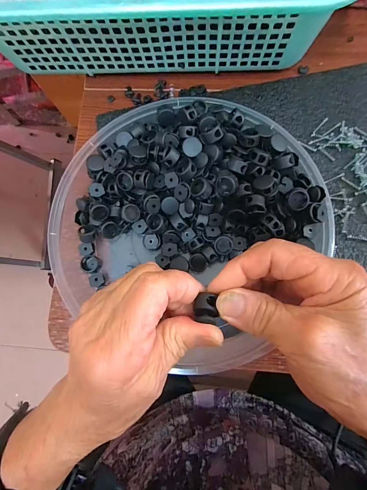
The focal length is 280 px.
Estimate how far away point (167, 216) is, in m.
0.229
